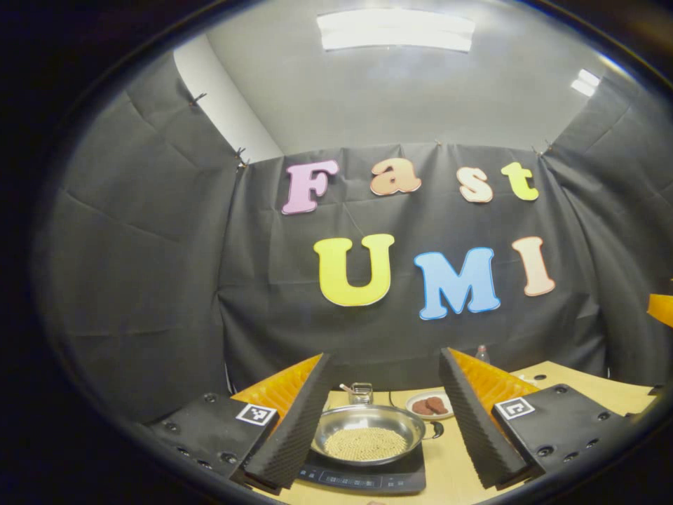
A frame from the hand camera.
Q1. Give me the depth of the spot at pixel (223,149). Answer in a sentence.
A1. Seen from the camera, the spot at pixel (223,149) lies at a depth of 122 cm.

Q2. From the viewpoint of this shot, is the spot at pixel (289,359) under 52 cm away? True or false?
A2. False

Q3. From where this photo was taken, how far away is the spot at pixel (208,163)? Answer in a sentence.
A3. Along the camera's viewing axis, the spot at pixel (208,163) is 108 cm out.

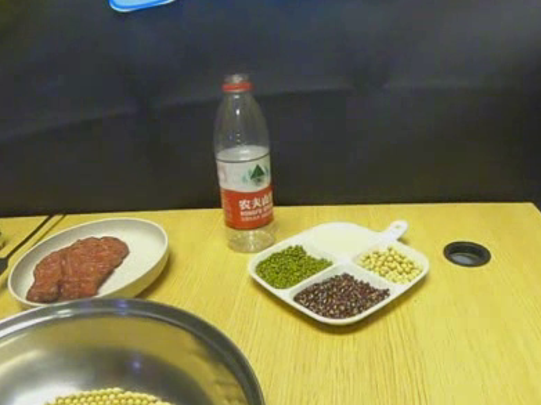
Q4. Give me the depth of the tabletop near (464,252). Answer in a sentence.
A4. Seen from the camera, the tabletop near (464,252) lies at a depth of 46 cm.

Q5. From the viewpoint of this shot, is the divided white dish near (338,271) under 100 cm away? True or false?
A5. True

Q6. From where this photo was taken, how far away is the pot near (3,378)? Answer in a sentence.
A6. Along the camera's viewing axis, the pot near (3,378) is 28 cm out.

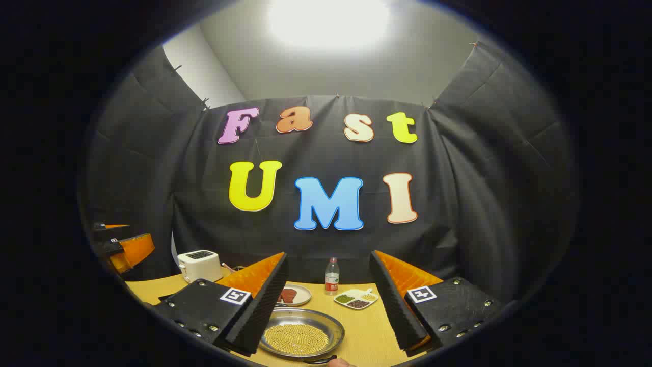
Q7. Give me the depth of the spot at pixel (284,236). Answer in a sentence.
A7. Seen from the camera, the spot at pixel (284,236) lies at a depth of 77 cm.

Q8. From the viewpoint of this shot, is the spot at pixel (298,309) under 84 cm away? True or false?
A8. True

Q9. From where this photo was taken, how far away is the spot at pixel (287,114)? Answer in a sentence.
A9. Along the camera's viewing axis, the spot at pixel (287,114) is 98 cm out.

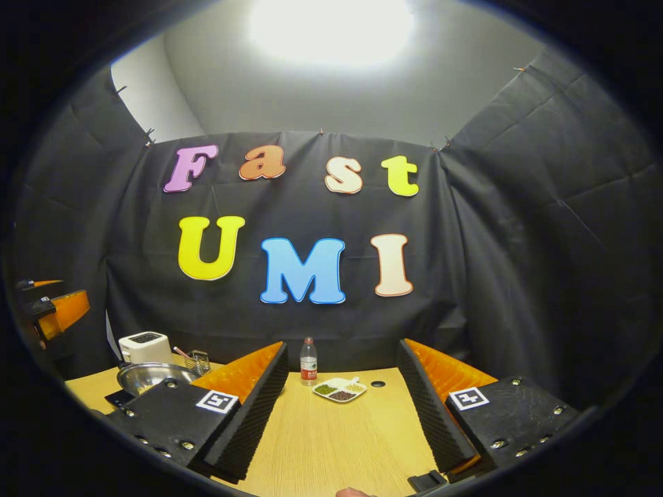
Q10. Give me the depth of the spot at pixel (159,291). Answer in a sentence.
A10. Seen from the camera, the spot at pixel (159,291) lies at a depth of 79 cm.

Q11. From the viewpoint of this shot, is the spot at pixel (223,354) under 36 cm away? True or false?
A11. False

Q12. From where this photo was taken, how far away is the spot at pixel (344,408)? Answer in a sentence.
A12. Along the camera's viewing axis, the spot at pixel (344,408) is 49 cm out.

